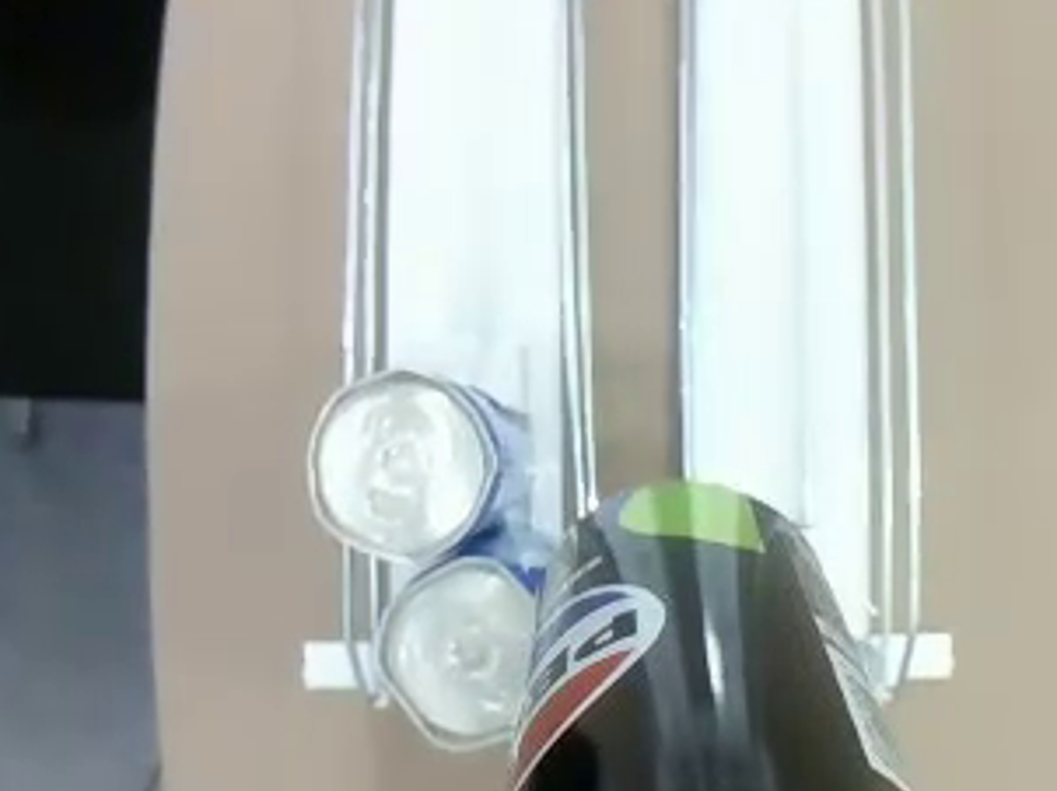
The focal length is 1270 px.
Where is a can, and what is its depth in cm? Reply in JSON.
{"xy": [414, 453], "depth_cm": 33.5}
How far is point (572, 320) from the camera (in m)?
0.469
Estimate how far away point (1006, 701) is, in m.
0.492
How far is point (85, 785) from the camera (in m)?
1.371
